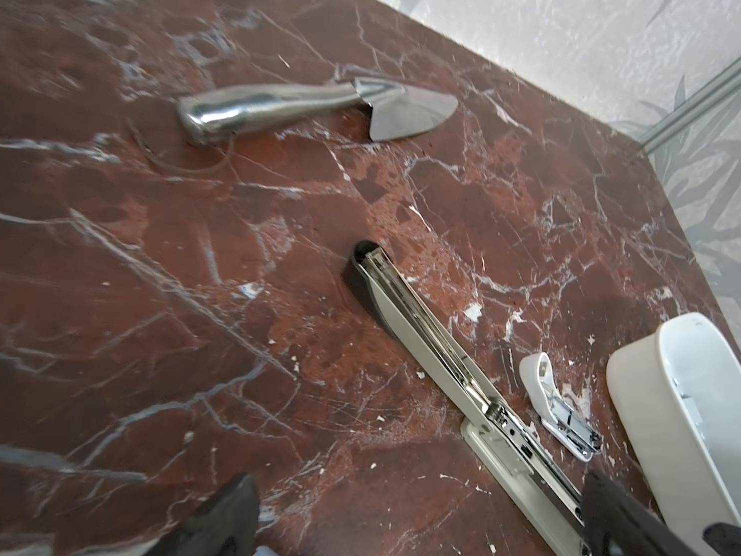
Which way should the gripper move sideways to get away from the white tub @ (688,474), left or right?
left
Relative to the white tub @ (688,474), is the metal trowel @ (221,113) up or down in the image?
up
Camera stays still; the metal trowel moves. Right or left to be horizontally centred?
right
